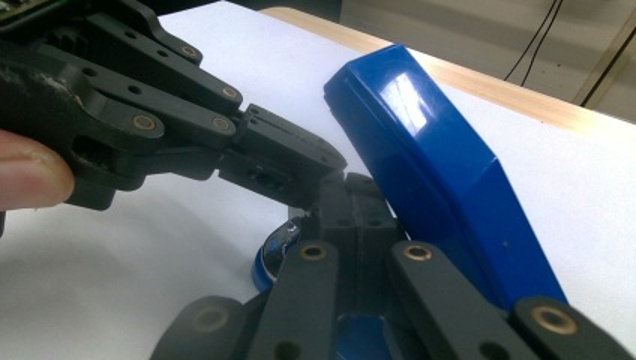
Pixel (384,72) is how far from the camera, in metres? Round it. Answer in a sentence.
It's about 0.08 m away.
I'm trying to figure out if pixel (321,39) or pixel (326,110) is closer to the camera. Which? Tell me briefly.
pixel (326,110)
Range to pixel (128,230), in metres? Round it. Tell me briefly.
Somewhere near 0.16 m.
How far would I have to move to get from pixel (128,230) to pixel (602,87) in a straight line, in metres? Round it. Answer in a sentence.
It's about 1.41 m.
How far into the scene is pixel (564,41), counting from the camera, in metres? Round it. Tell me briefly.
About 1.06 m from the camera.
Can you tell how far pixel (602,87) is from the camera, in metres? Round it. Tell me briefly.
Close to 1.07 m.
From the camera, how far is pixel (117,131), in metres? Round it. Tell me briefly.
0.08 m or so.
